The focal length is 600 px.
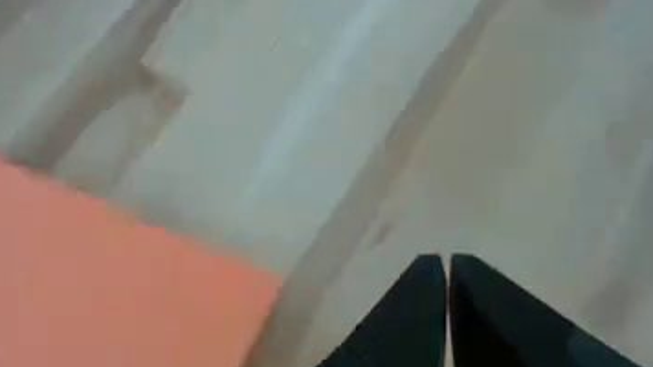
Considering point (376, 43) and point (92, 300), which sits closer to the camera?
point (92, 300)

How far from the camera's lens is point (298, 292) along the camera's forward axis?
0.229m

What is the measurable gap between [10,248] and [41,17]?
95 mm

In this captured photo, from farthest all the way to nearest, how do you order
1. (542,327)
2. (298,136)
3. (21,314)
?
(298,136), (21,314), (542,327)

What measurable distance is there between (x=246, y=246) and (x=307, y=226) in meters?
0.025

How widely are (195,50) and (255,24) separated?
2.8cm

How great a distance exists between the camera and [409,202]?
24.4cm

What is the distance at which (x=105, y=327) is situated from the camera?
0.713ft

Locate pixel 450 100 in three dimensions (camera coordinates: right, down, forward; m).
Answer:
(0.055, -0.037, 0.260)

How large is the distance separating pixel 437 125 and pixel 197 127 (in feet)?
0.330

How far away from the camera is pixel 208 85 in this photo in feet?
0.820

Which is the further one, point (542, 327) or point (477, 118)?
point (477, 118)

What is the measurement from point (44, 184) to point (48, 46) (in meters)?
0.058

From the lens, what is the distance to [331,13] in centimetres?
26.6

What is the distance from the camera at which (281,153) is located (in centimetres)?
24.4

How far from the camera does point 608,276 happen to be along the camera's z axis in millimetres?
244

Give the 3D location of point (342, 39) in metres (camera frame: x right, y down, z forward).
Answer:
(0.007, -0.064, 0.263)

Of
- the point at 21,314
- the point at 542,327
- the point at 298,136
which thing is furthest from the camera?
the point at 298,136

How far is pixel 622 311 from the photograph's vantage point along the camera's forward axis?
0.789ft

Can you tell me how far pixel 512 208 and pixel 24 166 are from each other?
19.4cm

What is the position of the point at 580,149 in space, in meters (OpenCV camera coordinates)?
(0.115, -0.015, 0.260)

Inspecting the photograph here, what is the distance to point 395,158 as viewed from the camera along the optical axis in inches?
9.80

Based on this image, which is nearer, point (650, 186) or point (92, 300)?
point (92, 300)
